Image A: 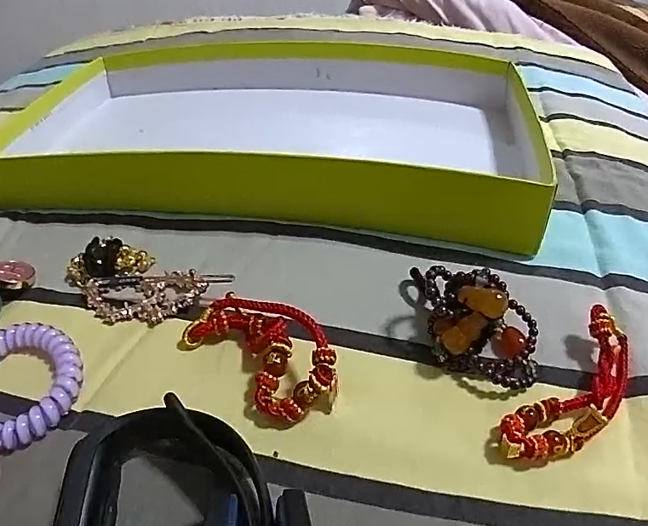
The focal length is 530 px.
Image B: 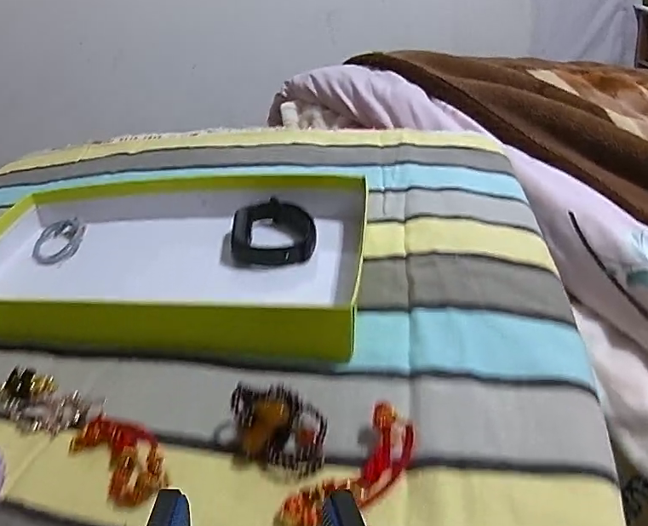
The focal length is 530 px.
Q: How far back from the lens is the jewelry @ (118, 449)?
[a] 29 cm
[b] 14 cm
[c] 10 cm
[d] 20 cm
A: [d] 20 cm
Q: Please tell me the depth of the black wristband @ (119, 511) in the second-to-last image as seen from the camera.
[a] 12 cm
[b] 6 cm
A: [a] 12 cm
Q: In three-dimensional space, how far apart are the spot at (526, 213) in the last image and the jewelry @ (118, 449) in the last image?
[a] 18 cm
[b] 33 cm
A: [b] 33 cm
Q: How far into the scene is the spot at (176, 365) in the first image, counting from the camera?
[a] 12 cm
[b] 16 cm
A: [b] 16 cm
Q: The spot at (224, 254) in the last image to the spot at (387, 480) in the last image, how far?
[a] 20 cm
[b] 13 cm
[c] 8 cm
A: [a] 20 cm
